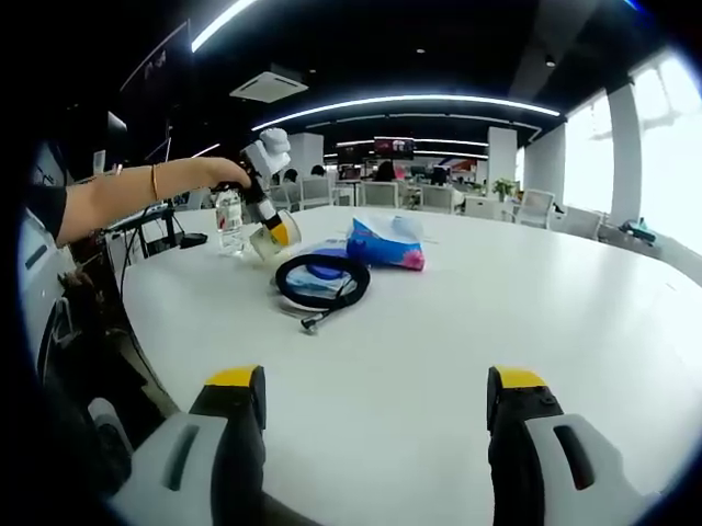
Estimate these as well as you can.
the spot at pixel 304,396 depth value	0.5 feet.
the spot at pixel 287,101 depth value	10.2 feet.
the spot at pixel 337,113 depth value	12.8 feet.
the spot at pixel 348,91 depth value	9.8 feet.
the spot at pixel 392,81 depth value	8.9 feet.
the spot at pixel 340,312 depth value	0.9 feet.
depth reading for the spot at pixel 263,404	0.3 feet.
